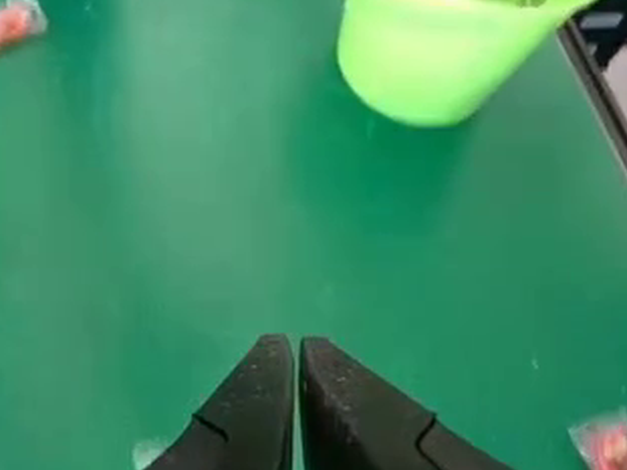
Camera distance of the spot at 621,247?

about 433 millimeters

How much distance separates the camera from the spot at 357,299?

about 373 millimeters

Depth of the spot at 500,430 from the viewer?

about 356 millimeters

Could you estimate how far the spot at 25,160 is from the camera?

about 365 millimeters

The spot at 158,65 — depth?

about 419 millimeters

